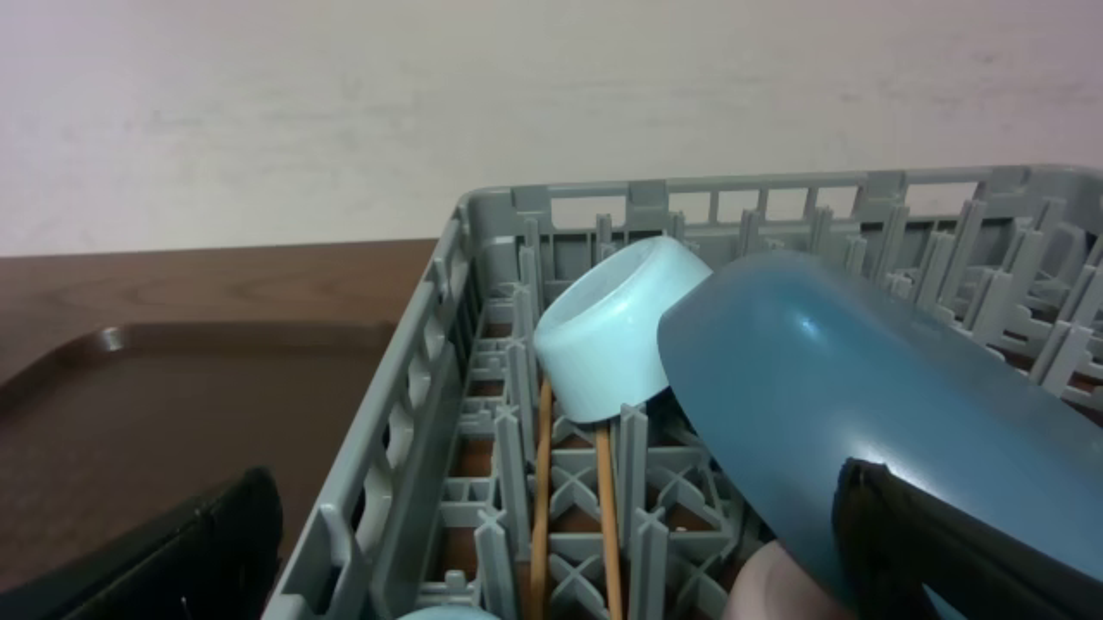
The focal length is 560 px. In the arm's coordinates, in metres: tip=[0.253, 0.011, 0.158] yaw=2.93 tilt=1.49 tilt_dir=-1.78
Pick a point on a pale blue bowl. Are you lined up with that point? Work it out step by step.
Pale blue bowl: pixel (614, 336)
Going straight down, the gripper lands: below the image
Offset right in the image: about 0.026 m
Offset up in the image: about 0.159 m
Image right, in the arm's axes = (cos(yaw), sin(yaw)) = (cos(2.93), sin(2.93)) = (-0.978, 0.210)
Image up, in the arm's axes = (-sin(yaw), cos(yaw)) = (-0.210, -0.978)
Move = offset right * image right + offset up * image up = 0.026 * (-0.978, 0.210) + 0.159 * (-0.210, -0.978) = (-0.059, -0.150) m
Goal = tip + move = (0.253, 0.011) + (-0.059, -0.150) = (0.194, -0.139) m
Length of the move = sqrt((-0.059)^2 + (-0.150)^2) = 0.161 m
Lined up (within 0.02 m)? 0.161 >= 0.02, so no
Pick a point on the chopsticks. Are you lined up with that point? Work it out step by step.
Chopsticks: pixel (538, 500)
Going straight down, the gripper lands: below the image
Offset right in the image: about -0.016 m
Offset up in the image: about 0.133 m
Image right, in the arm's axes = (cos(yaw), sin(yaw)) = (cos(2.93), sin(2.93)) = (-0.978, 0.210)
Image up, in the arm's axes = (-sin(yaw), cos(yaw)) = (-0.210, -0.978)
Move = offset right * image right + offset up * image up = -0.016 * (-0.978, 0.210) + 0.133 * (-0.210, -0.978) = (-0.012, -0.133) m
Goal = tip + move = (0.253, 0.011) + (-0.012, -0.133) = (0.241, -0.122) m
Length of the move = sqrt((-0.012)^2 + (-0.133)^2) = 0.134 m
Lined up (within 0.02 m)? 0.134 >= 0.02, so no
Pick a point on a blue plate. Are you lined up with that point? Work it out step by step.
Blue plate: pixel (828, 396)
Going straight down, the gripper lands: below the image
Offset right in the image: about 0.073 m
Offset up in the image: about 0.051 m
Image right, in the arm's axes = (cos(yaw), sin(yaw)) = (cos(2.93), sin(2.93)) = (-0.978, 0.210)
Image up, in the arm's axes = (-sin(yaw), cos(yaw)) = (-0.210, -0.978)
Move = offset right * image right + offset up * image up = 0.073 * (-0.978, 0.210) + 0.051 * (-0.210, -0.978) = (-0.082, -0.035) m
Goal = tip + move = (0.253, 0.011) + (-0.082, -0.035) = (0.171, -0.024) m
Length of the move = sqrt((-0.082)^2 + (-0.035)^2) = 0.089 m
Lined up (within 0.02 m)? 0.089 >= 0.02, so no
